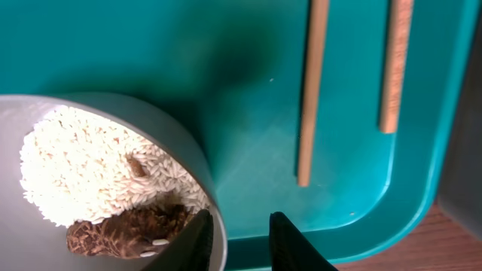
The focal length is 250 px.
Please give the three-axis offset from the jaws to the grey bowl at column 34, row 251.
a: 108 mm left, 38 mm down and 17 mm forward b: 108 mm right, 38 mm down and 17 mm forward c: 108 mm left, 38 mm up and 17 mm forward d: 108 mm right, 38 mm up and 17 mm forward
Answer: a: 108 mm left, 38 mm down and 17 mm forward
